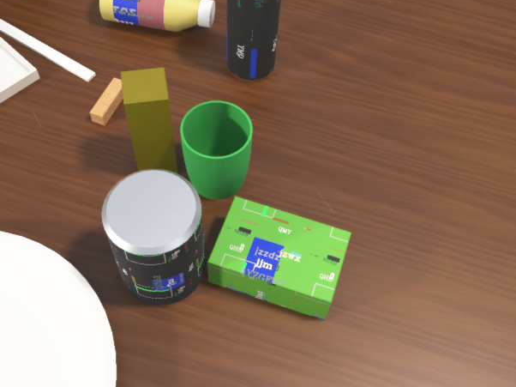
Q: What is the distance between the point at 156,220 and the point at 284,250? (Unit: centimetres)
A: 12
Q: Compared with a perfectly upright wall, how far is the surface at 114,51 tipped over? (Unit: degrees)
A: 90
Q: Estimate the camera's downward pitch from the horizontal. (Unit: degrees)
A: 59
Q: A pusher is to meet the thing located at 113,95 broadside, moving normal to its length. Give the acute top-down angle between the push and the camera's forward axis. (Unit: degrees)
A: 69
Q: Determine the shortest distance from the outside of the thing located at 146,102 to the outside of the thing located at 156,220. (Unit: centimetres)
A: 6
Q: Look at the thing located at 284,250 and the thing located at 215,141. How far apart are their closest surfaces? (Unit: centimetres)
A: 2
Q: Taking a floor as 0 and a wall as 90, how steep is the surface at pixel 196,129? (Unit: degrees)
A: 88
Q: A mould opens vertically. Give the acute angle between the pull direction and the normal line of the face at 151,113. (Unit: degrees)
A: 90
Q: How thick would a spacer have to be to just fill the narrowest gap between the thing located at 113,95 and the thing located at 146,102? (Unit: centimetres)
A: 5
